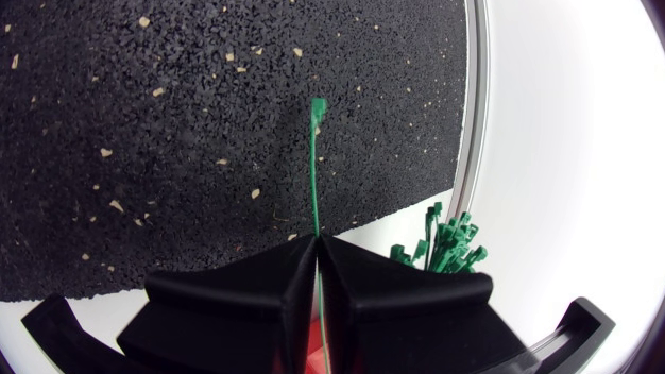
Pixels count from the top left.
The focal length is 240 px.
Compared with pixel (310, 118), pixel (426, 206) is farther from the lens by 19cm.
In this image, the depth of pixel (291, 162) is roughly 12cm.
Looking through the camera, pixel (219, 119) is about 9cm away.
